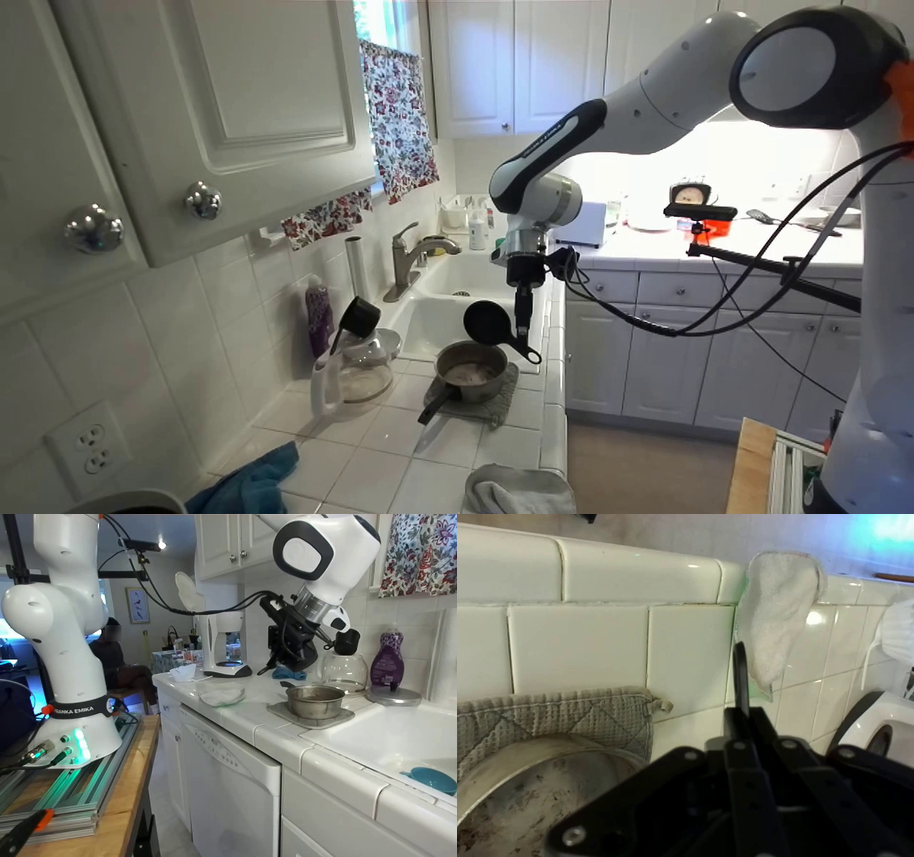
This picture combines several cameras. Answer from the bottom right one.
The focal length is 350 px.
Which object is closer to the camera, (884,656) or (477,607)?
(477,607)

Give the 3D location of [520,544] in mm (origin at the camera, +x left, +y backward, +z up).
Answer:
(105, -222, 89)

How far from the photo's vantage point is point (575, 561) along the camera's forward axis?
0.799ft

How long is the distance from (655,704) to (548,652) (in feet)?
0.350

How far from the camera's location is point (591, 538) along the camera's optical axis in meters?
1.205

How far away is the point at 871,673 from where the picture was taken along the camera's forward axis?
666 millimetres

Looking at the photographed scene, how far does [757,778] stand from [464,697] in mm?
203

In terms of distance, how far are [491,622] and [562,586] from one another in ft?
0.169

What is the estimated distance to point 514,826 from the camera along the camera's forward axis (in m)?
0.255

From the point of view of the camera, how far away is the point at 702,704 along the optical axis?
0.373 m

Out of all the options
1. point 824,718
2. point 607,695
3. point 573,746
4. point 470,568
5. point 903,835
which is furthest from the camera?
point 824,718

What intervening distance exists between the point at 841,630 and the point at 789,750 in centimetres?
46.9

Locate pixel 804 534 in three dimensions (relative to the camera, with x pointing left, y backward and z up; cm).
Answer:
(-67.7, -198.9, 85.1)

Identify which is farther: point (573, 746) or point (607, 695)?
point (607, 695)

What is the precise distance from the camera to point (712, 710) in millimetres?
386

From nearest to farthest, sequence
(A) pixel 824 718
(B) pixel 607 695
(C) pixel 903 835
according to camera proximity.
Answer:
1. (C) pixel 903 835
2. (B) pixel 607 695
3. (A) pixel 824 718

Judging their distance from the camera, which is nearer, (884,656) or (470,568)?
(470,568)

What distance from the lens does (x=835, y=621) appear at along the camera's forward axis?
512 mm

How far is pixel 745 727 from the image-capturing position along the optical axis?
0.476 feet

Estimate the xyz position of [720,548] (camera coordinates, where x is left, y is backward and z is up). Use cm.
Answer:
(-16.2, -160.5, 62.5)

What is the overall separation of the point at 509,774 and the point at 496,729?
1.81 inches

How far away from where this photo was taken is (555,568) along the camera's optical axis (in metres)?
0.236

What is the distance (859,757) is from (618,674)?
212 mm
